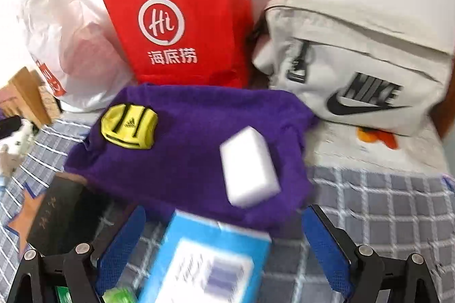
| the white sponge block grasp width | 5 cm |
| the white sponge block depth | 21 cm |
